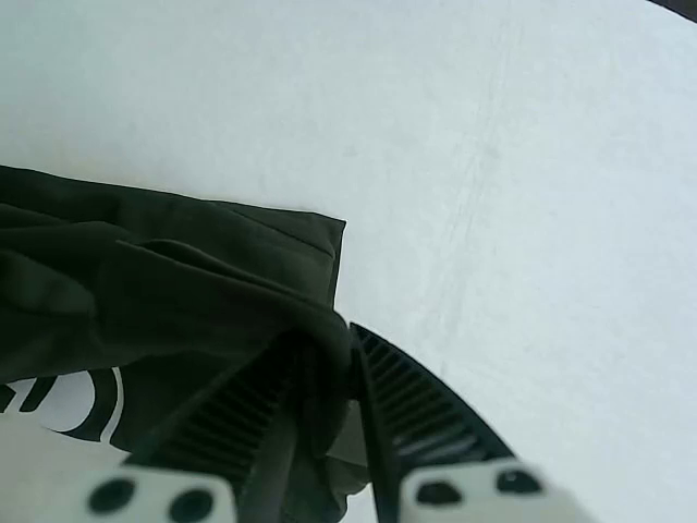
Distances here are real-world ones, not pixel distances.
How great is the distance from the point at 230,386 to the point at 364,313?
0.184 meters

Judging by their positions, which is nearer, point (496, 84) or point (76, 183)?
point (76, 183)

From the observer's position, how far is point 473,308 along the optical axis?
300 mm

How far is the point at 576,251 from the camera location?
1.059 ft

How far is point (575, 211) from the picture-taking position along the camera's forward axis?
0.328 meters

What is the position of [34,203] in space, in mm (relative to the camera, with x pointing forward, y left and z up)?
(241, 159, 29)

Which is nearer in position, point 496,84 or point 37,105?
point 37,105

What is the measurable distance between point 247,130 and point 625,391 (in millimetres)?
284

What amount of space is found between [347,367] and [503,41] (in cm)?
29.7

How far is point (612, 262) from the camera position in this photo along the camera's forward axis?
327mm

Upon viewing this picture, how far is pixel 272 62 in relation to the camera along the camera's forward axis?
29.9cm

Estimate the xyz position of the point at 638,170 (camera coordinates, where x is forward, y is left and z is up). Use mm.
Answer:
(345, -195, 64)

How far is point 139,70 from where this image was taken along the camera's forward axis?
0.921ft

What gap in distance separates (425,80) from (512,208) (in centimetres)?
10.1

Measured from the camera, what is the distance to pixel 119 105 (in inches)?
10.82

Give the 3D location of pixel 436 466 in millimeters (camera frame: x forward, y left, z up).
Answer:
(81, -13, -34)

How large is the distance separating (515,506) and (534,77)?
0.328 metres

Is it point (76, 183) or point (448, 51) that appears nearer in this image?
point (76, 183)

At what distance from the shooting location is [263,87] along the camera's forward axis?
29.5cm

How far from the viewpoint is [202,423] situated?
91mm

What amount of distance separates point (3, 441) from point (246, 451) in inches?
8.65
